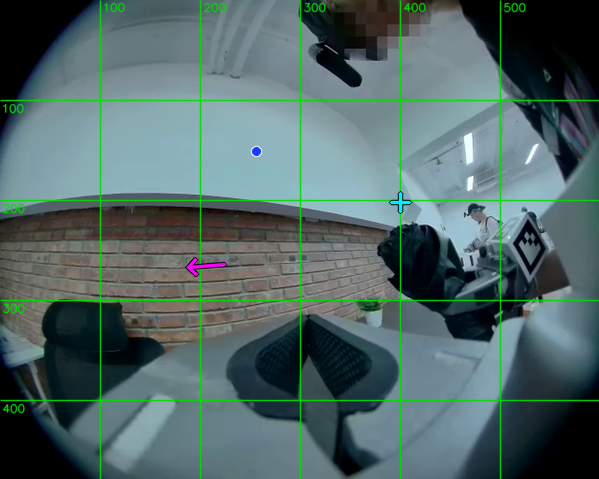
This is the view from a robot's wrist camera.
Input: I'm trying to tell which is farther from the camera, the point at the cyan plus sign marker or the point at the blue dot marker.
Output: the point at the cyan plus sign marker
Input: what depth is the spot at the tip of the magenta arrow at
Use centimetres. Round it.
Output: 47 cm
